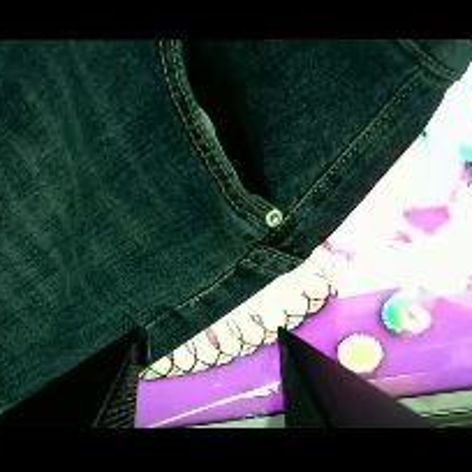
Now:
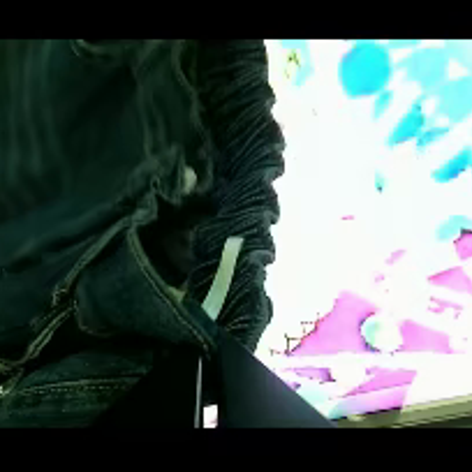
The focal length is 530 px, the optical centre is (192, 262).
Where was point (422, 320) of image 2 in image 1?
[461, 302]
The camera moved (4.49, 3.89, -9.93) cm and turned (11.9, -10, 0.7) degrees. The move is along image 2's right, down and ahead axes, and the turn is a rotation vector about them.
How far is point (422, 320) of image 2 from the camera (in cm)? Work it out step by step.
Match in image 1: (461, 302)
Lens distortion: small
Corrected for the turn = (461, 302) rotated by (-11.9, 10, -0.7) degrees = (606, 424)
Shift in x = 606 - 422 = 184 px
Pixels from centre = 606 - 192 = 414 px
Depth = (focal length × move right - pixels from centre × move ahead) / shift = (530 × 4.49 - 414 × (-9.93)) / 184 = (2379.7 - (-4111.02)) / 184 = 6490.72 / 184 = 35.3 cm
